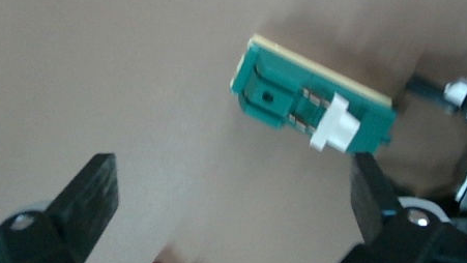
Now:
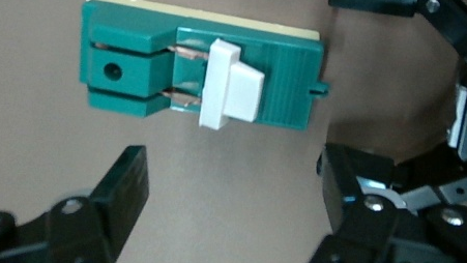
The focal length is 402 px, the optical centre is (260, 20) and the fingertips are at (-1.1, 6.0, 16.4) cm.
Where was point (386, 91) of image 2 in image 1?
[423, 149]
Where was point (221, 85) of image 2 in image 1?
[331, 124]
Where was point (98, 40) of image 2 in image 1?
[266, 76]
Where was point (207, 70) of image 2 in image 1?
[326, 112]
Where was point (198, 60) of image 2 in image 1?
[317, 101]
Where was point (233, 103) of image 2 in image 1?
[336, 137]
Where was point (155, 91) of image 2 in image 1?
[287, 114]
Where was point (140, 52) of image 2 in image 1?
[289, 90]
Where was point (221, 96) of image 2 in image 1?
[329, 131]
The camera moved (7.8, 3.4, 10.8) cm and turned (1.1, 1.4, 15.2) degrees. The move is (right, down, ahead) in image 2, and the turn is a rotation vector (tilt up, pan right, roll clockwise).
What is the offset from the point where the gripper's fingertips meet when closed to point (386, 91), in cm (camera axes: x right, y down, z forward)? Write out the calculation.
Match in image 1: (423, 149)
Lens distortion: small
Without the rotation = (423, 149) rotated by (-1.1, -1.4, -15.2) degrees = (441, 110)
Shift in x = 441 - 386 = 55 px
Pixels from centre = 441 - 260 = 181 px
Depth = (focal length × move right - pixels from centre × move ahead) / shift = (402 × 7.8 - 181 × 10.8) / 55 = (3135.6 - 1954.8) / 55 = 1180.8 / 55 = 21.5 cm
Right of the camera = (x - centre x) × depth / focal length = (386 - 260) × 21.5 / 402 = 6.7 cm
Down from the camera = (y - centre y) × depth / focal length = (91 - 20) × 21.5 / 402 = 3.8 cm
Offset = (right, down, depth) - fingertips = (6.7, 3.8, 21.5) - (-1.1, 6.0, 16.4) = (7.8, -2.2, 5.1) cm
Would the fingertips close on that exact spot? no
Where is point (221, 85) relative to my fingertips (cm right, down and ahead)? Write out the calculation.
Match in image 1: (331, 124)
Lens distortion: small
Without the rotation = (331, 124) rotated by (-1.1, -1.4, -15.2) degrees = (347, 111)
Shift in x = 347 - 221 = 126 px
Pixels from centre = 347 - 260 = 87 px
Depth = (focal length × move right - pixels from centre × move ahead) / shift = (402 × 7.8 - 87 × 10.8) / 126 = (3135.6 - 939.6) / 126 = 2196 / 126 = 17.4 cm
Right of the camera = (x - centre x) × depth / focal length = (221 - 260) × 17.4 / 402 = -1.7 cm
Down from the camera = (y - centre y) × depth / focal length = (85 - 20) × 17.4 / 402 = 2.8 cm
Offset = (right, down, depth) - fingertips = (-1.7, 2.8, 17.4) - (-1.1, 6.0, 16.4) = (-0.6, -3.2, 1.0) cm
Would the fingertips close on that exact spot? no
